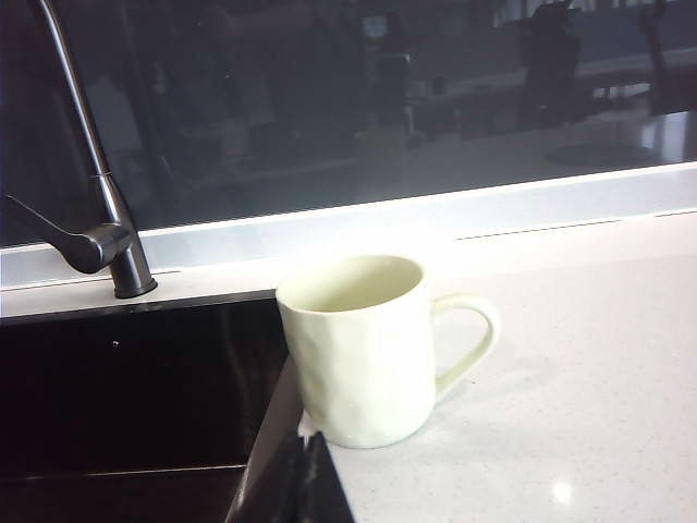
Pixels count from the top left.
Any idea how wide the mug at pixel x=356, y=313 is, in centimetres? 11.7 centimetres
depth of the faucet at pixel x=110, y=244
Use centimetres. 53.1 centimetres
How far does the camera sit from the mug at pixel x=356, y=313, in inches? 9.8 inches
